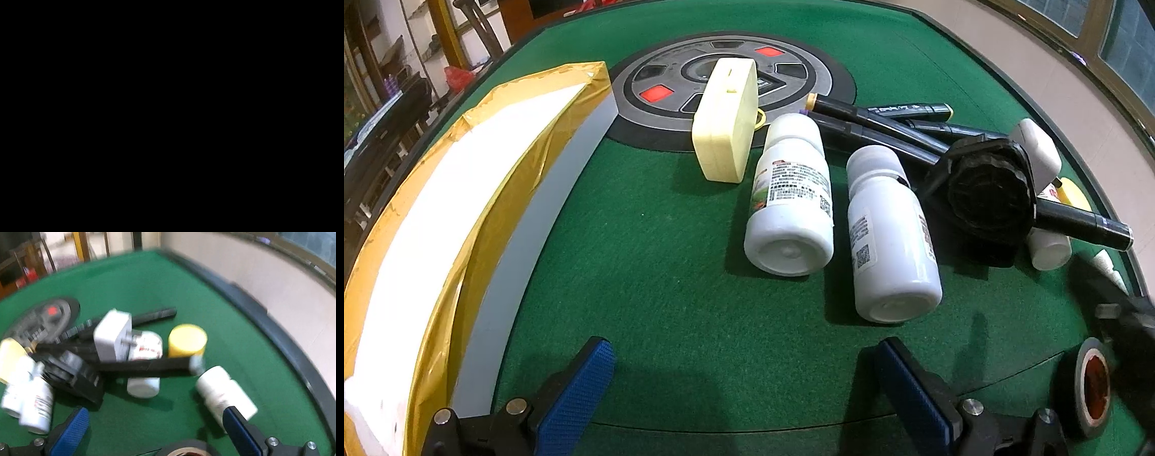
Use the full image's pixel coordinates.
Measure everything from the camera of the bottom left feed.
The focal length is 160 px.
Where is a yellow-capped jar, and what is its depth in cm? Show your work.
Pixel: (187, 340)
Opposite edges: (168, 340), (207, 340)
Size in the image = 207 - 168 = 39 px
True size: about 4.2 cm
Distance = focal length * true size / size in the image = 160 * 4.2 / 39 = 17.2 cm
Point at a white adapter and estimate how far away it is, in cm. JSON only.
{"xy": [111, 335], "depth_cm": 12.8}
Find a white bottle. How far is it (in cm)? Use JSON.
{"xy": [224, 395], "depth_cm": 12.4}
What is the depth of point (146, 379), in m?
0.138
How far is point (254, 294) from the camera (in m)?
0.863
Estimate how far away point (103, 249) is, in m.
1.675
